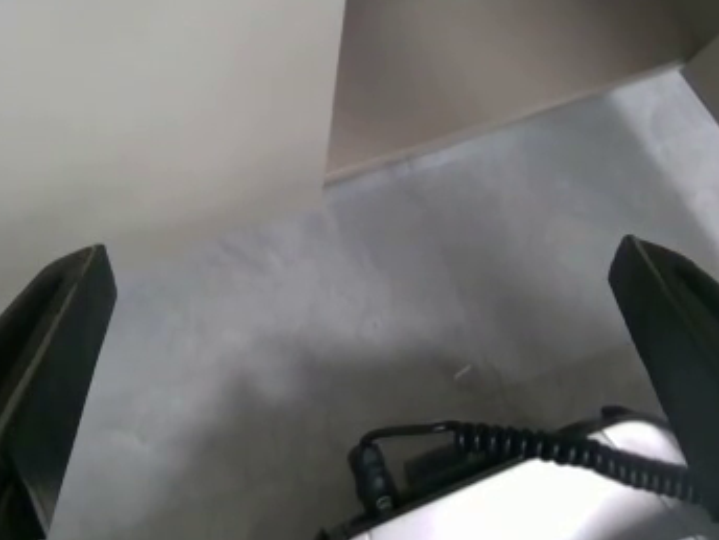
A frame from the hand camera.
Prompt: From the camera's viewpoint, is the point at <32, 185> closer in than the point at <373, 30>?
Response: yes

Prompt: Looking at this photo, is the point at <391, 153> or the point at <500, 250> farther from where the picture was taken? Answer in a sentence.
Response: In terms of distance to the camera, between the point at <391, 153> and the point at <500, 250> the larger belongs to the point at <500, 250>.

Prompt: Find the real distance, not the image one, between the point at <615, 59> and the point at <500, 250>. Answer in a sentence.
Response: The distance separating the point at <615, 59> and the point at <500, 250> is roughly 8.4 inches.

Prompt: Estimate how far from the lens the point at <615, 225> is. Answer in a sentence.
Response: The camera depth at the point at <615, 225> is 29.5 inches.

